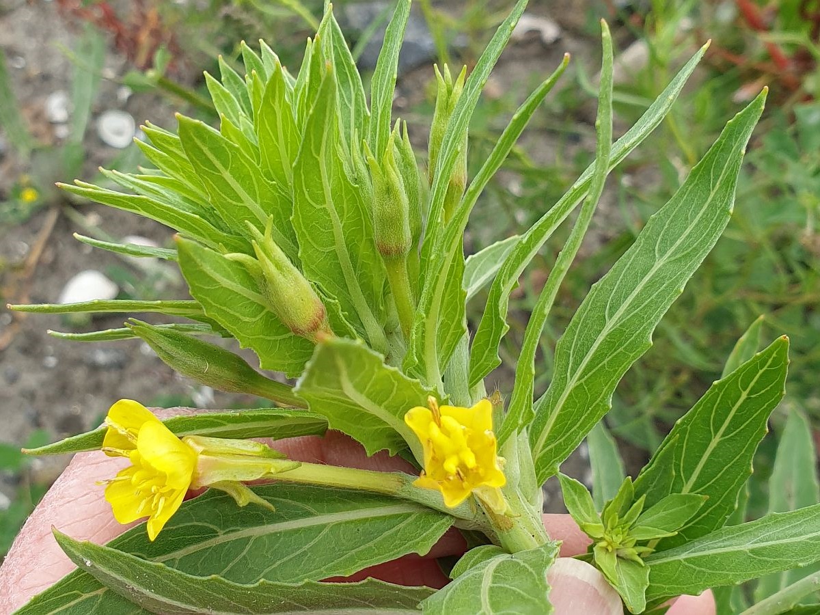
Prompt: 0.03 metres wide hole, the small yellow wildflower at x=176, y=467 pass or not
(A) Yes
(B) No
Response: (A)

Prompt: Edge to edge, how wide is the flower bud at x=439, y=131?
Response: 0.007 metres.

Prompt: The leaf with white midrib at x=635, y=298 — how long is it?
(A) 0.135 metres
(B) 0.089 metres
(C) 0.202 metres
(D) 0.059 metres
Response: (B)

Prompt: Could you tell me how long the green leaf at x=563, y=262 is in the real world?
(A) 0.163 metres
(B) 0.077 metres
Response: (B)

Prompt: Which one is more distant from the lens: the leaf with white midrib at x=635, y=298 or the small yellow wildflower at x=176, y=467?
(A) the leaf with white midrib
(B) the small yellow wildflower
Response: (A)

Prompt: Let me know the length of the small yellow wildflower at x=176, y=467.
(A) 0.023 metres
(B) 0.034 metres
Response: (B)

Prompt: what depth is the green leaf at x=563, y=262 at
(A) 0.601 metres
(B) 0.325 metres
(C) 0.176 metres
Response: (C)

